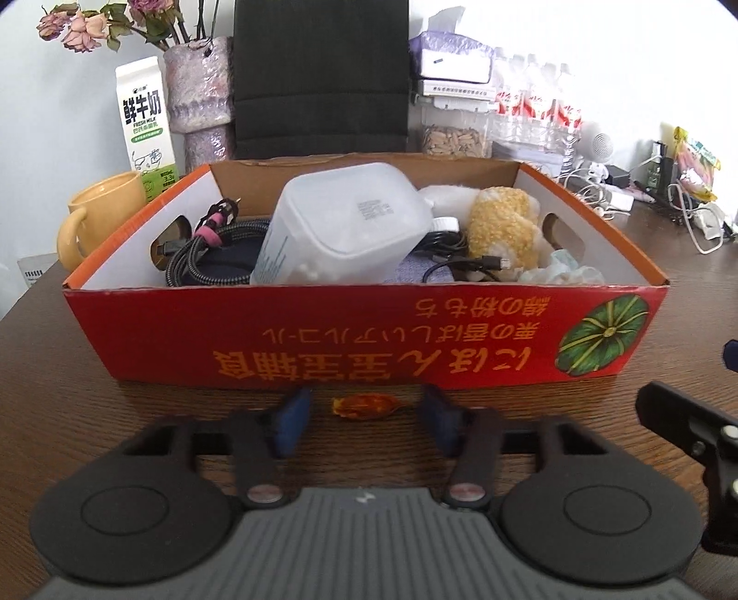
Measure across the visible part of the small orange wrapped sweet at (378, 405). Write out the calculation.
True size ≈ 3.7 cm
Opposite edges: (331, 409), (409, 403)
Apparent size = √((409 - 331)² + (409 - 403)²) = 78 px
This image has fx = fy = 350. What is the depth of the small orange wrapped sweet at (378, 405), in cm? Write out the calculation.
Depth = focal length × true size / apparent size = 350 × 3.7 / 78 = 16.6 cm
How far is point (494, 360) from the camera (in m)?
0.155
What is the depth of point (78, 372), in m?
0.174
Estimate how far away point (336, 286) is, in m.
0.124
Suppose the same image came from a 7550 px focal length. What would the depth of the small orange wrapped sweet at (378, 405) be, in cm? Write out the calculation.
Depth = focal length × true size / apparent size = 7550 × 3.7 / 78 = 358.1 cm
